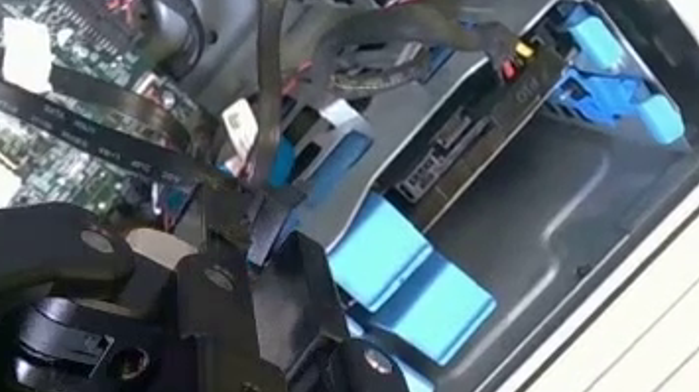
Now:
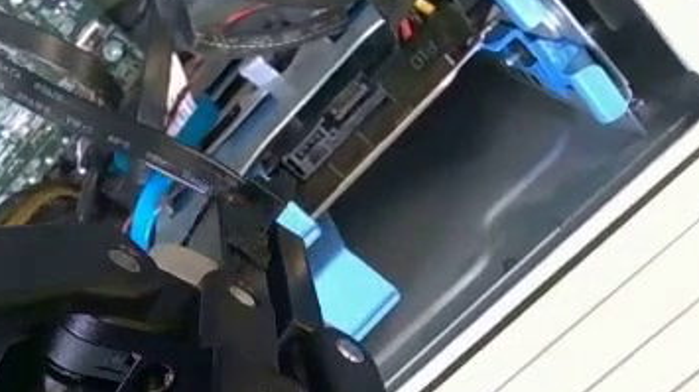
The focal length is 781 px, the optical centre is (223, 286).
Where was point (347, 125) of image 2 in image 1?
[452, 152]
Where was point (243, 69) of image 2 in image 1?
[322, 111]
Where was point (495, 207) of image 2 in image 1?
[552, 224]
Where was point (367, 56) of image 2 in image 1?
[466, 93]
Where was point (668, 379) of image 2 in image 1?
[648, 382]
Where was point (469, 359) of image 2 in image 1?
[561, 354]
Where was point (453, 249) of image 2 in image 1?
[519, 262]
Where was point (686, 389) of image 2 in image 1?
[664, 390]
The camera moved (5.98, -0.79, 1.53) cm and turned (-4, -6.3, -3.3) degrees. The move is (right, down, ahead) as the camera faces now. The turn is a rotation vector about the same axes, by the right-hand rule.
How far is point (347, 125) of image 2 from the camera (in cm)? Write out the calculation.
Same point in image 1: (452, 152)
Lens distortion: small
With the camera's turn undone = (452, 152) rotated by (4, 6.3, 3.3) degrees = (562, 105)
Shift in x = 562 - 347 = 215 px
Pixels from centre = 562 - 223 = 339 px
Depth = (focal length * move right - pixels from centre * move ahead) / shift = (781 * 5.98 - 339 * 1.53) / 215 = (4670.38 - 518.67) / 215 = 4151.71 / 215 = 19.3 cm
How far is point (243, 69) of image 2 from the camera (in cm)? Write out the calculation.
Same point in image 1: (322, 111)
Lens distortion: small
With the camera's turn undone = (322, 111) rotated by (4, 6.3, 3.3) degrees = (426, 57)
Shift in x = 426 - 243 = 183 px
Pixels from centre = 426 - 223 = 203 px
Depth = (focal length * move right - pixels from centre * move ahead) / shift = (781 * 5.98 - 203 * 1.53) / 183 = (4670.38 - 310.59) / 183 = 4359.79 / 183 = 23.8 cm
